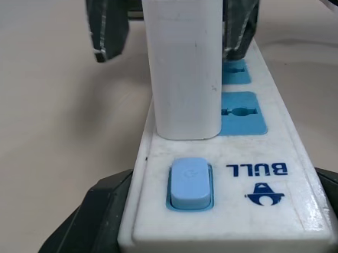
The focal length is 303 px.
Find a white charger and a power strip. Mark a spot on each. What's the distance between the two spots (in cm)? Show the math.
White charger: pixel (183, 58), depth ~ 8.5 cm
Power strip: pixel (292, 218), depth ~ 7.6 cm
Difference across the image ~ 5.1 cm
Depth difference = 8.5 - 7.6 = 0.9 cm
Distance = sqrt(difference across the image**2 + depth difference**2) = sqrt(5.1**2 + 0.9**2) = 5.2 cm
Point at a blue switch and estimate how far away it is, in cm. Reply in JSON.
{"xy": [190, 186], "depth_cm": 8.1}
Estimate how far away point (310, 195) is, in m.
0.081
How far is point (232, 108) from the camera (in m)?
0.114
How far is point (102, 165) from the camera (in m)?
0.147
